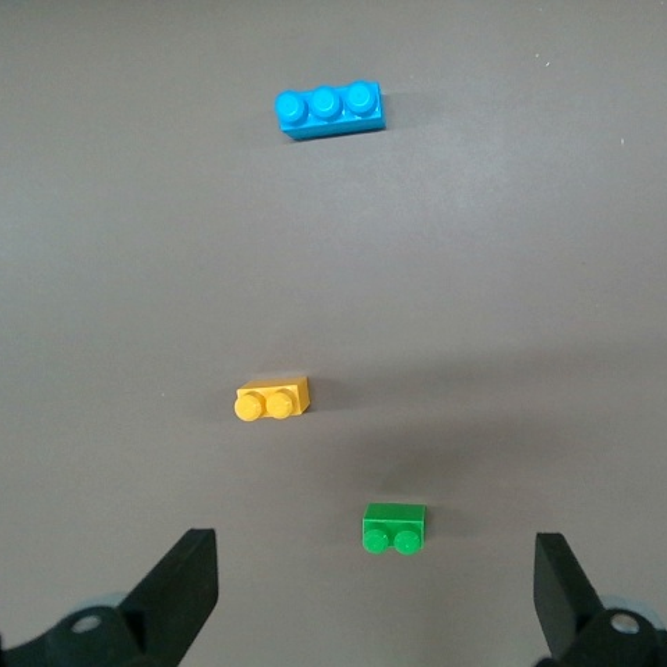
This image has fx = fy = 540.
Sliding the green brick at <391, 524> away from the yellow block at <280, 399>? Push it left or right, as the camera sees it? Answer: right
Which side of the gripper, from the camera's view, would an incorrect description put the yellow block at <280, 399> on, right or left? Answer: right
